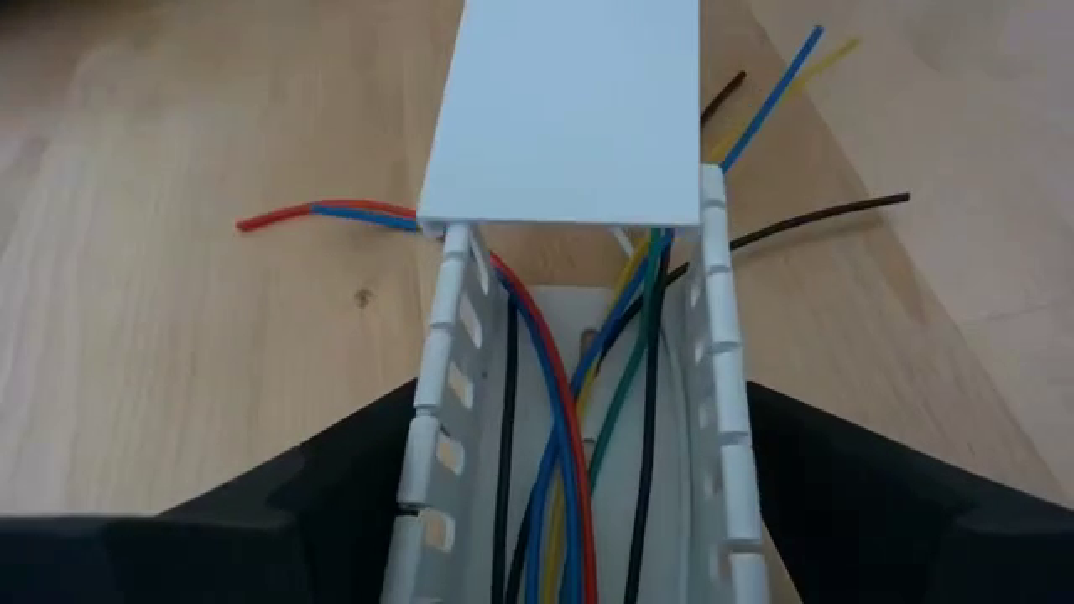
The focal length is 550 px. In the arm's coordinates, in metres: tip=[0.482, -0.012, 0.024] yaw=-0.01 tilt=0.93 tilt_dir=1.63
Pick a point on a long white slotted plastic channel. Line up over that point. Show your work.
Long white slotted plastic channel: pixel (433, 484)
Going straight down, the gripper lands at: (593, 430)
Gap right in the picture ≈ -0.026 m
Gap up in the picture ≈ -0.021 m
Picture right, in the arm's axes = (cos(yaw), sin(yaw)) = (cos(-0.01), sin(-0.01)) = (1.000, -0.010)
Picture up, in the arm's axes = (-sin(yaw), cos(yaw)) = (0.010, 1.000)
Move = gap right × picture right + gap up × picture up = -0.026 × (1.000, -0.010) + (-0.021) × (0.010, 1.000) = (-0.026, -0.021) m
New position = tip + move = (0.482, -0.012) + (-0.026, -0.021) = (0.456, -0.033) m
Distance to move = √((-0.026)² + (-0.021)²) = 0.033 m
Already lined up (within 0.02 m)? 0.033 ≥ 0.02, so no
